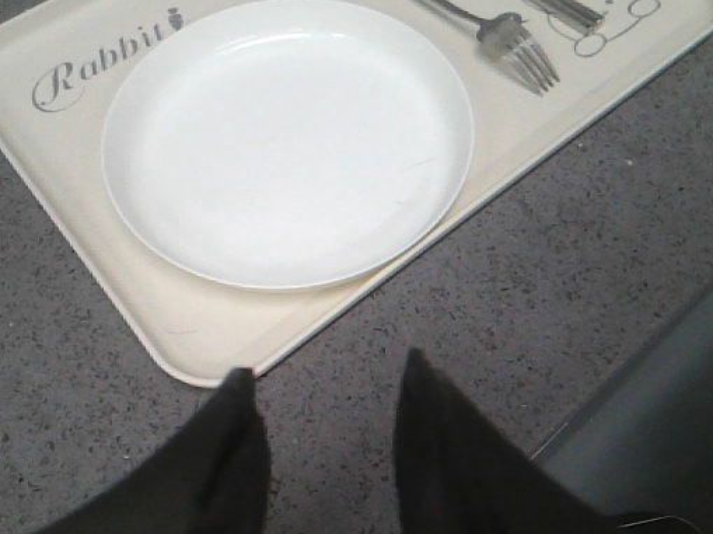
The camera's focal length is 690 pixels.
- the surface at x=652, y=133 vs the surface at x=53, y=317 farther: surface at x=652, y=133
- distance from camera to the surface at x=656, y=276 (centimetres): 32
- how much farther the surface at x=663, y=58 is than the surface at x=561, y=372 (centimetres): 9
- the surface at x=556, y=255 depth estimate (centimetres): 33
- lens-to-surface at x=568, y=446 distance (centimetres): 28
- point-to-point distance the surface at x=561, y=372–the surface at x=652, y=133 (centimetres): 14
